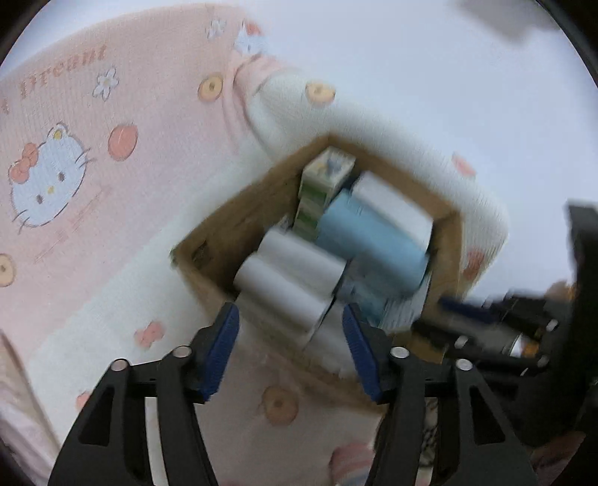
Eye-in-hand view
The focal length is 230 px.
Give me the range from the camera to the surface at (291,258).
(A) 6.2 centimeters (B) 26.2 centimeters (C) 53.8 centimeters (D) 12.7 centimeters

B

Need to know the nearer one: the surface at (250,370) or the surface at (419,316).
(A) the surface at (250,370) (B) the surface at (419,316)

B

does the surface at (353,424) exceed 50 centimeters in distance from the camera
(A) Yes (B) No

B

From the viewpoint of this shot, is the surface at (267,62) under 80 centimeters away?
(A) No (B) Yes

B

